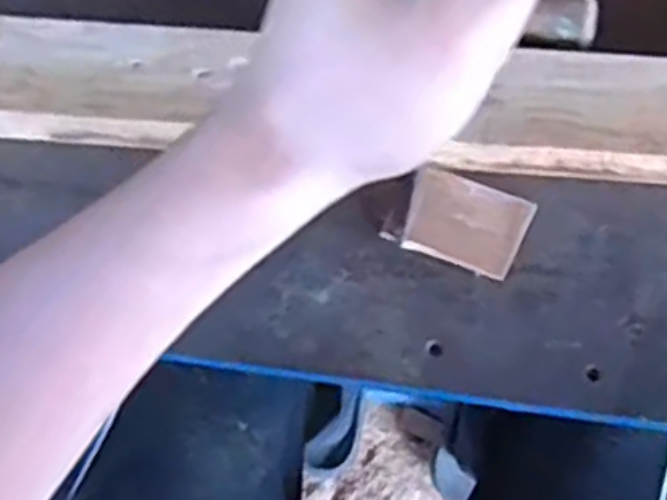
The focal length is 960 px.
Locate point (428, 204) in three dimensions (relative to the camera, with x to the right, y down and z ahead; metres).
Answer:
(0.045, -0.022, 0.451)

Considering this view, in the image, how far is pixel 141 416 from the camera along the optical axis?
557mm

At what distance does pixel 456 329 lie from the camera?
431 millimetres

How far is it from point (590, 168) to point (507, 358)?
10.1cm

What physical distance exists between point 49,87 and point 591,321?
28.4 cm

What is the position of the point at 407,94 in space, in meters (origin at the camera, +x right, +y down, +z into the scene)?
(0.018, -0.038, 0.231)

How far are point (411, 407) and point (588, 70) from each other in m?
0.747

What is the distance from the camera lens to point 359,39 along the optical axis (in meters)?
0.228

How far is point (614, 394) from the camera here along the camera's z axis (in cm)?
41.5

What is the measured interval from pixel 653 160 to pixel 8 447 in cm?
30.5

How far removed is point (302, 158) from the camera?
25.4cm

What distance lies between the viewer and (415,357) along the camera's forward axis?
1.399ft

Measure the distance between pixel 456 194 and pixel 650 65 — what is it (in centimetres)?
11.5

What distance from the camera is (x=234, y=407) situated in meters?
0.568

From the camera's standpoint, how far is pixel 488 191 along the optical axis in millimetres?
455

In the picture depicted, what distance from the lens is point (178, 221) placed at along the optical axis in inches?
10.45

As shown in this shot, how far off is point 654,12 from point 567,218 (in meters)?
0.129

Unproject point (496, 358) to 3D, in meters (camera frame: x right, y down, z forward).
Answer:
(0.073, 0.048, 0.425)
